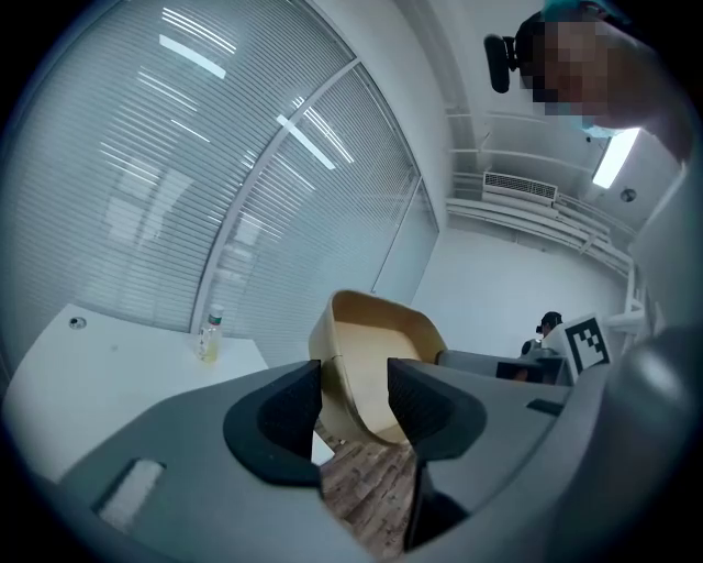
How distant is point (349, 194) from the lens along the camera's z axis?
88.2 centimetres

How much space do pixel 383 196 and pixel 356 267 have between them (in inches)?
21.68

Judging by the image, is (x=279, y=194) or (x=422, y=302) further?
(x=422, y=302)

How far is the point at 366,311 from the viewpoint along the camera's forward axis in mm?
154

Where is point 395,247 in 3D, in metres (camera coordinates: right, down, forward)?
(0.377, -0.294, 1.400)

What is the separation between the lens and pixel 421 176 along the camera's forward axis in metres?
1.318

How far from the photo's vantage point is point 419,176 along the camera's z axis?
51.70 inches

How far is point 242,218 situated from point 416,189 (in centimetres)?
141.8

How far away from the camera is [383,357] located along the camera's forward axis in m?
0.147

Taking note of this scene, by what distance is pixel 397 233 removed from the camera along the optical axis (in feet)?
4.392

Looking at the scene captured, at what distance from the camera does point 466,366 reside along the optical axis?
13.1cm

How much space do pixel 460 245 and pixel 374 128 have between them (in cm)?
189.2

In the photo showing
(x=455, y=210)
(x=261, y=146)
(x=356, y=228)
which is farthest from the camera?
(x=455, y=210)

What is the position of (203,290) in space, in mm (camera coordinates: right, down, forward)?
(-548, 34, 490)

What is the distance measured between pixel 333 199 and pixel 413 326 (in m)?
0.827

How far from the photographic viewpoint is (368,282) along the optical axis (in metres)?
1.265

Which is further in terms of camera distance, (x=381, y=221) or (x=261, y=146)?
(x=381, y=221)

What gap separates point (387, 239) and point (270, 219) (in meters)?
0.891

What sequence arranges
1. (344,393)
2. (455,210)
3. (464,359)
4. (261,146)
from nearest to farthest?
1. (344,393)
2. (464,359)
3. (261,146)
4. (455,210)

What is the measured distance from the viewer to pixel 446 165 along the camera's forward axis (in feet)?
5.398

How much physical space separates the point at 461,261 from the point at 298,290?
2112 mm

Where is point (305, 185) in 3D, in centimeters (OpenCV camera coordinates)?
(-21.6, -44.7, 68.9)

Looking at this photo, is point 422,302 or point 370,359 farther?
point 422,302
